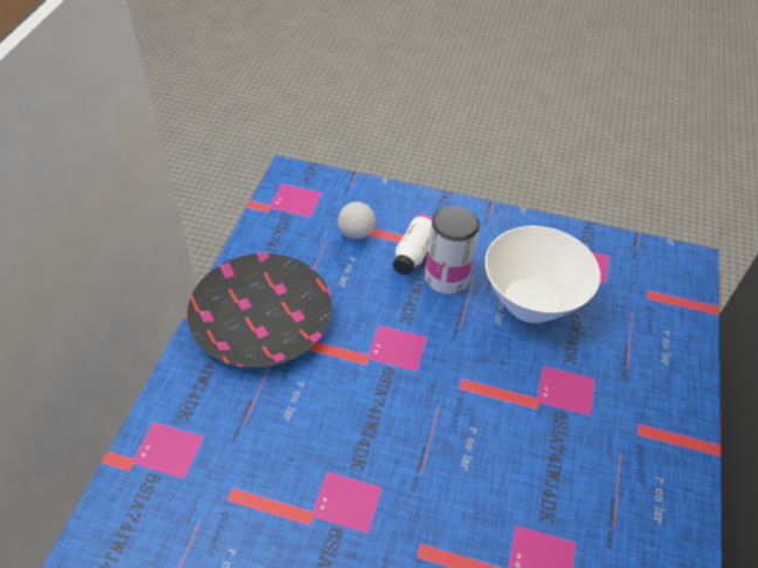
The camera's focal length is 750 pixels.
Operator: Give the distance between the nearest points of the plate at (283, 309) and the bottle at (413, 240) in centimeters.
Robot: 10.4
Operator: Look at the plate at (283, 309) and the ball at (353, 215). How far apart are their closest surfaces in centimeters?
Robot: 8.5
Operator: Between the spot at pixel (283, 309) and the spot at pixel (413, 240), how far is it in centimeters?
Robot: 21.6
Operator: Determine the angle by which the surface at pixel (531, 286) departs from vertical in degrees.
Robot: 90
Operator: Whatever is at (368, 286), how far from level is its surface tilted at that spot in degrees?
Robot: 0
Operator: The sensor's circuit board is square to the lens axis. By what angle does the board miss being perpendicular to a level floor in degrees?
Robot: 50
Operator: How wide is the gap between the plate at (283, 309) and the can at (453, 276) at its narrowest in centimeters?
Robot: 14.6
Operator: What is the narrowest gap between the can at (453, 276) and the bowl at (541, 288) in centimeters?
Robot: 1.7
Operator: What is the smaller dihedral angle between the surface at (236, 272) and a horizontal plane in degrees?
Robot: 31
